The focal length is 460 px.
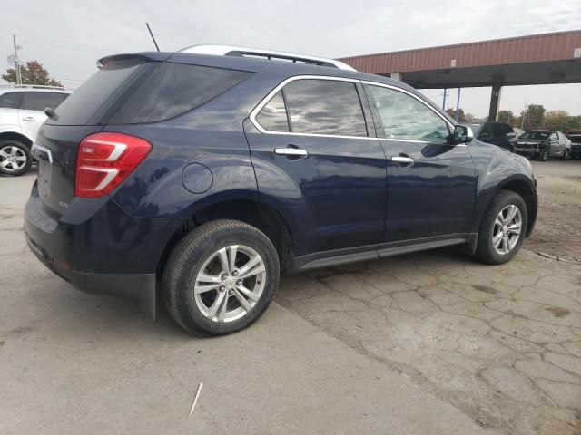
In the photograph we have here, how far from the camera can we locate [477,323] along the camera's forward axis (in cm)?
326

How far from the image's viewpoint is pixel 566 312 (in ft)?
11.5

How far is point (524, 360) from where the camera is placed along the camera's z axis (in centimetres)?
278

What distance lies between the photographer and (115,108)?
8.53 feet

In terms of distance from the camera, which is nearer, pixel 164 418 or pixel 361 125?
pixel 164 418

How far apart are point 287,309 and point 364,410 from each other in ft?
4.13

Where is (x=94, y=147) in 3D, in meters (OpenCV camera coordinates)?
(-1.06, -0.38, 2.47)

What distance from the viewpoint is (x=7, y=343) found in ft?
9.11

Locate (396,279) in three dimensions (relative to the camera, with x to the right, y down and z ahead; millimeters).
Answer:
(956, 562, 4121)

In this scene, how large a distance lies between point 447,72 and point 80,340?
25084 millimetres

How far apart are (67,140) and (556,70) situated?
25.3 m

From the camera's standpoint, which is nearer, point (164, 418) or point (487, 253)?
point (164, 418)

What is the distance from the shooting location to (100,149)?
246 cm

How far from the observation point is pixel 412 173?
12.0 feet

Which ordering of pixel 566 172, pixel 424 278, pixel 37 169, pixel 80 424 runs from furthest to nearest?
pixel 566 172, pixel 424 278, pixel 37 169, pixel 80 424

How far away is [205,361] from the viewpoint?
8.75 ft

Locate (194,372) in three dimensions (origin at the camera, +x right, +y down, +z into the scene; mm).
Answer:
(-537, 867, 2555)

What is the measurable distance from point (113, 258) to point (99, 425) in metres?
0.86

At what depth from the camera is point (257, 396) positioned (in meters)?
2.35

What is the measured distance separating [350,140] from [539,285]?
2.27m

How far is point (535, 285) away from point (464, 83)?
96.9 ft

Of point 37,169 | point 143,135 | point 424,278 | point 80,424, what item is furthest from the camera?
point 424,278

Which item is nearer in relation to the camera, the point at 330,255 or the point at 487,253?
the point at 330,255
